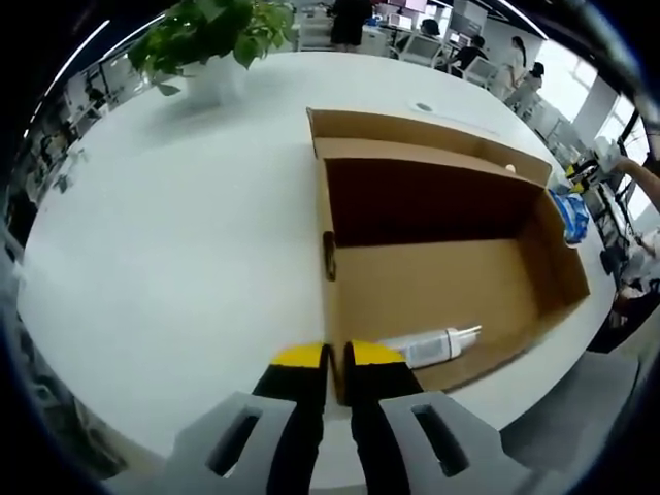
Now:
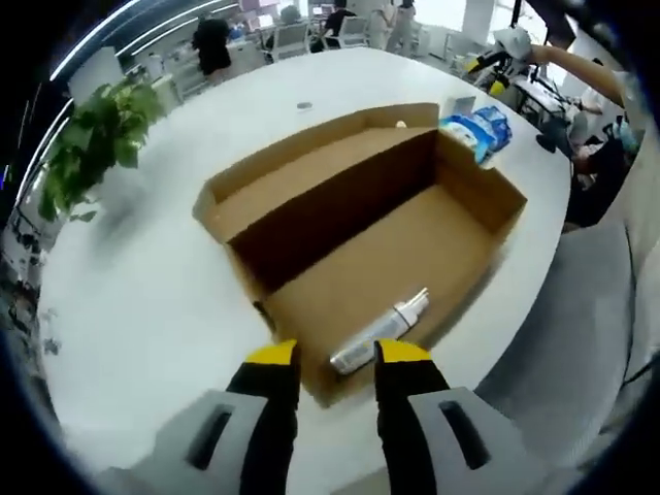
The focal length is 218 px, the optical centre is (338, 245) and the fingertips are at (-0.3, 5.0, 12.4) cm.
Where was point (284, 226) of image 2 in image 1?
[383, 183]
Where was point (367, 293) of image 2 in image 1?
[423, 301]
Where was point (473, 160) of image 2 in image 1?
[562, 234]
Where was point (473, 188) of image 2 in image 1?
[547, 260]
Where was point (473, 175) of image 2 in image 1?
[556, 248]
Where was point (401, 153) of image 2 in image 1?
[507, 188]
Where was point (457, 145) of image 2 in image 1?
[554, 212]
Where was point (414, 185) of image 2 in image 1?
[499, 227]
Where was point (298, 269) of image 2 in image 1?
[371, 241]
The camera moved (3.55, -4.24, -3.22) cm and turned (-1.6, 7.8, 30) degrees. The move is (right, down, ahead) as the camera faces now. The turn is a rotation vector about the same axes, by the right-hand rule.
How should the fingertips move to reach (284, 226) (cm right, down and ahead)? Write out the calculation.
Match in image 1: (383, 183)
Lens distortion: small
With the camera's turn undone = (383, 183) rotated by (1.6, -7.8, -30) degrees = (316, 170)
Disparity in y = 170 - 226 = -56 px
Pixels from centre = 170 - 245 = -75 px
Depth = (focal length · move down - pixels from centre · move ahead) / disparity = (218 · (-4.24) - (-75) · (-3.22)) / (-56) = (-924.32 - 241.5) / (-56) = -1165.82 / (-56) = 20.8 cm
Right of the camera = (x - centre x) · depth / focal length = (284 - 338) · 20.8 / 218 = -5.2 cm
Down from the camera = (y - centre y) · depth / focal length = (226 - 245) · 20.8 / 218 = -1.8 cm
From the fingertips = (right, down, depth) - fingertips = (-5.2, -1.8, 20.8) - (-0.3, 5.0, 12.4) = (-4.9, -6.8, 8.4) cm
Would the fingertips close on that exact spot? no
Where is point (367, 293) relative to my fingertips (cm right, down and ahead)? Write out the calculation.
Match in image 1: (423, 301)
Lens distortion: too large to triangulate
Estimated depth ≈ 23.2 cm
Right of the camera = (x - centre x) · depth / focal length = (367 - 338) · 23.2 / 218 = 3.1 cm
Down from the camera = (y - centre y) · depth / focal length = (293 - 245) · 23.2 / 218 = 5.1 cm
From the fingertips = (right, down, depth) - fingertips = (3.1, 5.1, 23.2) - (-0.3, 5.0, 12.4) = (3.4, 0.1, 10.8) cm
Would the fingertips close on that exact spot? no
